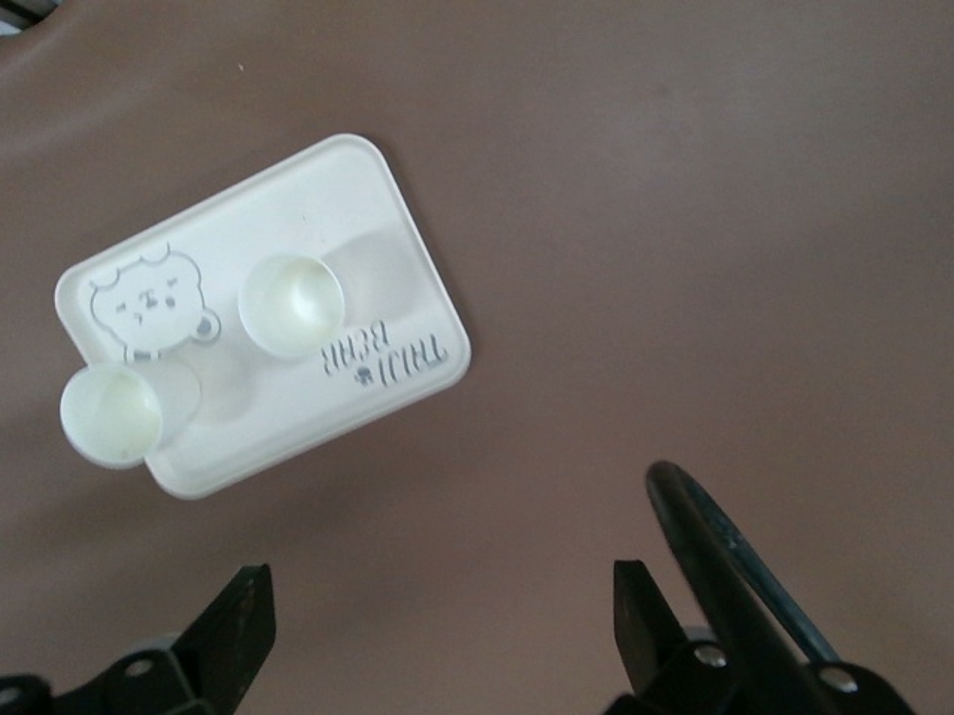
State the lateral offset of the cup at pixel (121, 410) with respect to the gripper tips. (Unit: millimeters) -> 252 left
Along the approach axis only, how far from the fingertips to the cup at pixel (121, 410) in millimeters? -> 262
